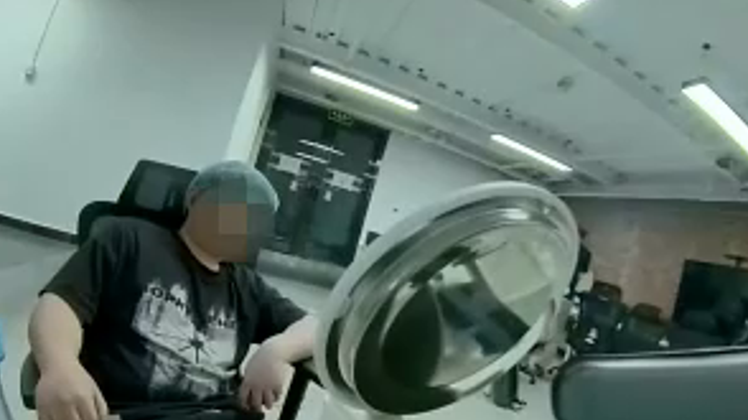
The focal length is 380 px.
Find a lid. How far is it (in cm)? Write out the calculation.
Location: (449, 291)
Opposite edges: (331, 388), (571, 211)
Span in the image = √((571 - 331)² + (388 - 211)²) = 298 px
Actual span ≈ 12.2 cm
Distance = focal length · actual span / span in the image = 380 · 12.2 / 298 = 15.6 cm
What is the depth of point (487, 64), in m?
3.380
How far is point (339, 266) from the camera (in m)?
4.947
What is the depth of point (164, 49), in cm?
252.9
